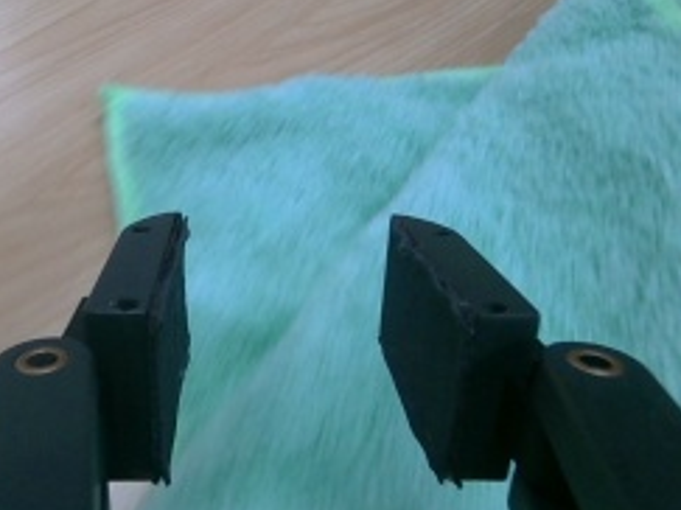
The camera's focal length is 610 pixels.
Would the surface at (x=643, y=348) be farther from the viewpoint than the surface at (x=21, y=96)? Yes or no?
no
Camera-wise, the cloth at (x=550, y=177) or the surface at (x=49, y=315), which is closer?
The surface at (x=49, y=315) is closest.
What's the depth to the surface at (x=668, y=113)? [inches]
Close to 6.4 in.
